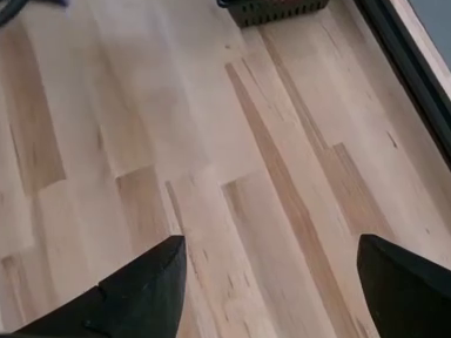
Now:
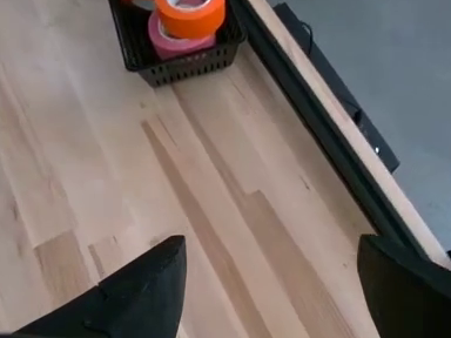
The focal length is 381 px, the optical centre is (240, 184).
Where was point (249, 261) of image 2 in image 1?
[325, 214]
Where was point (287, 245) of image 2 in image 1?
[366, 203]
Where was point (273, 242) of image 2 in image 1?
[351, 198]
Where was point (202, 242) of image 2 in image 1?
[278, 190]
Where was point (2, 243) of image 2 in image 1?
[88, 171]
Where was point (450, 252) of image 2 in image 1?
out of view
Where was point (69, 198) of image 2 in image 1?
[151, 135]
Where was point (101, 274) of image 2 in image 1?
[176, 210]
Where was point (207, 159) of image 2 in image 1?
[290, 106]
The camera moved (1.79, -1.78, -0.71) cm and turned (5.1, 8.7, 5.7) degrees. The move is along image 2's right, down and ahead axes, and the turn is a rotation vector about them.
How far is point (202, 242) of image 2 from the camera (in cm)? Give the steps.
Match in image 1: (278, 190)
Lens distortion: small
With the camera's turn undone = (278, 190) rotated by (-5.1, -8.7, -5.7) degrees = (222, 223)
Parallax in x = 222 - 202 = 20 px
Pixels from centre = 222 - 240 = -18 px
Depth = (focal length * move right - pixels from centre * move ahead) / parallax = (381 * 1.79 - (-18) * (-0.71)) / 20 = (681.99 - 12.78) / 20 = 669.21 / 20 = 33.5 cm
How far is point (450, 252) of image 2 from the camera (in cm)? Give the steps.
Match in image 1: out of view, so can't triangulate
Depth: about 35.3 cm
